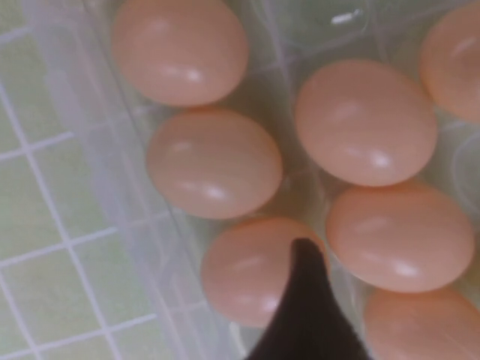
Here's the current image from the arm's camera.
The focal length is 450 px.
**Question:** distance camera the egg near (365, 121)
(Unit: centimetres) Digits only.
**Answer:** 15.5

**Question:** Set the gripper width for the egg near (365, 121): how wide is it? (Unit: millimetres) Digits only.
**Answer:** 52

